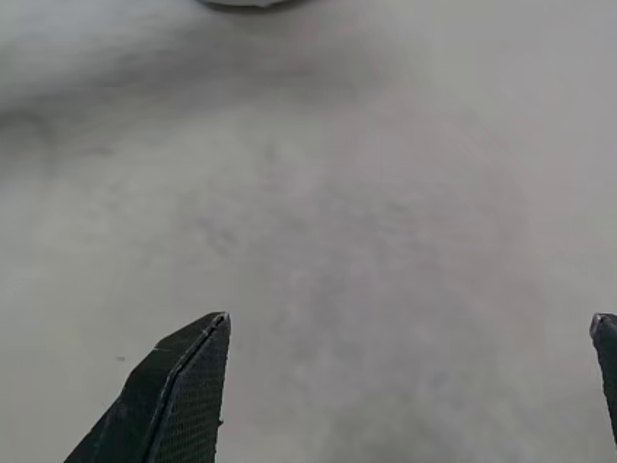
Which one is more distant from the lens: point 188,10 or point 399,193?
point 188,10

Camera distance of point 172,174? Report lengths in m. Roughly is fine. Just the number.
0.23

what is distance of point 370,202 to the camera
Report lengths in m. Roughly is fine. Just the number.
0.22

Compute the depth difference, point 482,177 minus point 308,299. Report lengths in m. Roughly is fine. Just the number.
0.03

From where this photo was taken, how far away is point 164,160? Report lengths in m. Roughly is fine. Just the number.
0.24

Calculate the distance from point 188,10 to point 370,202. Report lengths in m. Roughly is fine. Just the number.
0.17

